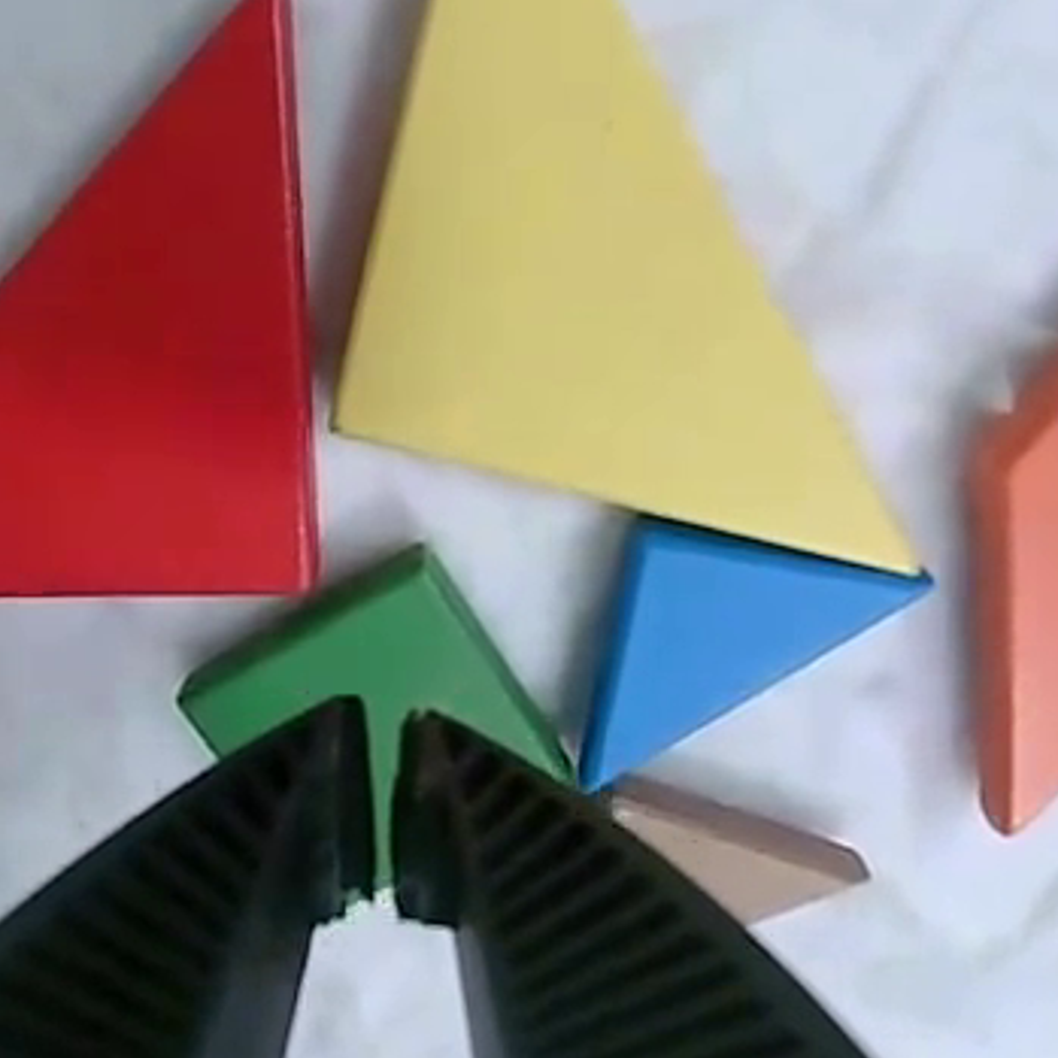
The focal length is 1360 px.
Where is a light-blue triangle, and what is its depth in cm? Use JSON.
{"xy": [719, 616], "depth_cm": 15.8}
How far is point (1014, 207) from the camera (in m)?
0.152
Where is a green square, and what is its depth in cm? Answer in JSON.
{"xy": [395, 641], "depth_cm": 15.9}
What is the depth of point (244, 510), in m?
0.155
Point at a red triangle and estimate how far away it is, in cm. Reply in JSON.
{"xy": [107, 435], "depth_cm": 15.2}
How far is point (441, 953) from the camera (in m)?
0.183
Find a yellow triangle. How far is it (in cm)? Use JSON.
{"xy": [571, 328], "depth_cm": 14.7}
